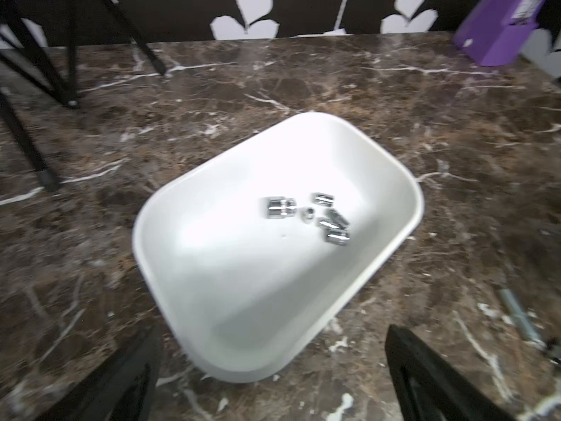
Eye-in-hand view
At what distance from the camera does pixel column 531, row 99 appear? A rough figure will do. 45 cm
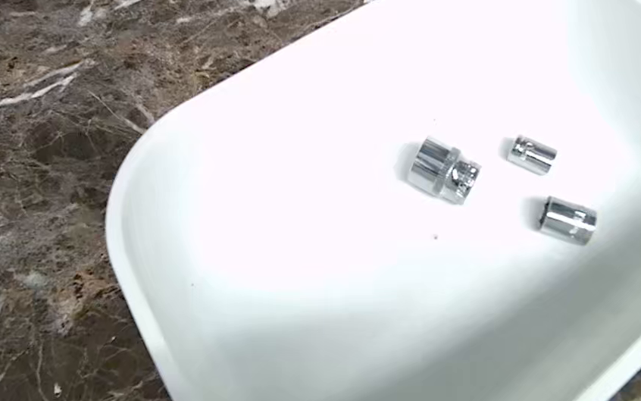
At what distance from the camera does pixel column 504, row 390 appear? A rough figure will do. 20 cm
